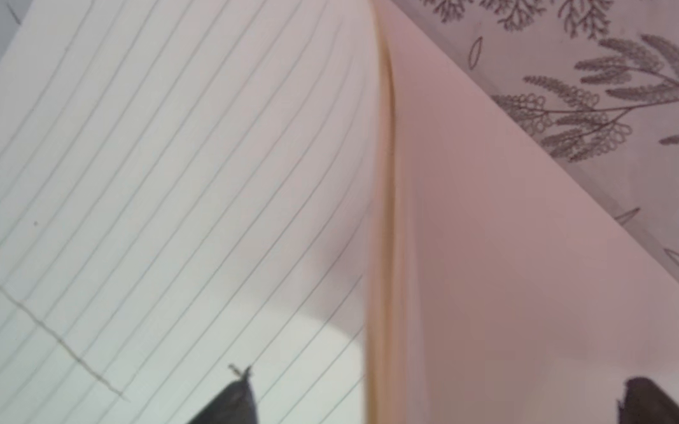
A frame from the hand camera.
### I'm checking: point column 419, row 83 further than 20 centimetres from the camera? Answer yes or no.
No.

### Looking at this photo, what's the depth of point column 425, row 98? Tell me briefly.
It's 10.7 centimetres away.

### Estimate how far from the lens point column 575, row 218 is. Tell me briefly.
Around 9.9 centimetres.

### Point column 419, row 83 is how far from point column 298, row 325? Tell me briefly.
About 7.5 centimetres, straight-line.

